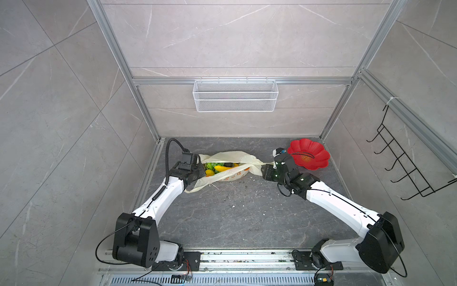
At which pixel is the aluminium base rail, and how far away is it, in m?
(275, 268), 0.742 m
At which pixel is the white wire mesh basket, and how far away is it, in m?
(207, 98), 0.955 m
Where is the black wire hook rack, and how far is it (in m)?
(398, 154), 0.722 m
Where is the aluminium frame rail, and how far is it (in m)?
(111, 36), 0.766 m
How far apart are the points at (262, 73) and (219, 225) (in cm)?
81.1
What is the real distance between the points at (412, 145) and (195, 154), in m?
0.837
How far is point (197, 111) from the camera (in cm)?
96.0
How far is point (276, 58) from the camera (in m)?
0.864
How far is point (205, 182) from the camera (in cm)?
84.8
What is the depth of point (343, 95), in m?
1.011
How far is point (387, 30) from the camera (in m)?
0.753
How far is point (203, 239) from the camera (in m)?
0.811
